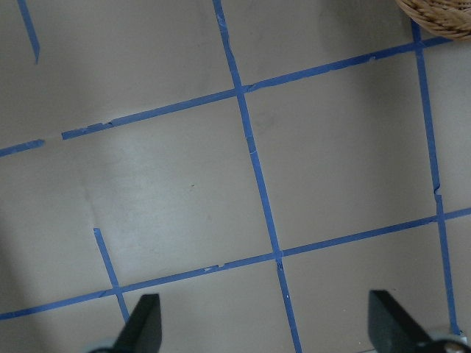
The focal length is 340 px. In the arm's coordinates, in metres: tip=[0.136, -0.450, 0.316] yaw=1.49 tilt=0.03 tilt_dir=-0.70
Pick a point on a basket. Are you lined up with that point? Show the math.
Basket: at (445, 18)
Where the gripper would land: (250, 186)
Error right in the image ≈ 0.224 m
Error up in the image ≈ 0.198 m
Image right, in the arm's axes = (cos(yaw), sin(yaw)) = (cos(1.49), sin(1.49)) = (0.081, 0.997)
Image up, in the arm's axes = (-sin(yaw), cos(yaw)) = (-0.997, 0.081)
Move = error right * image right + error up * image up = 0.224 * (0.081, 0.997) + 0.198 * (-0.997, 0.081) = (-0.179, 0.239) m
New position = tip + move = (0.136, -0.450) + (-0.179, 0.239) = (-0.043, -0.211) m
Distance to move = sqrt((-0.179)^2 + 0.239^2) = 0.299 m
Lined up (within 0.02 m)? 0.299 >= 0.02, so no
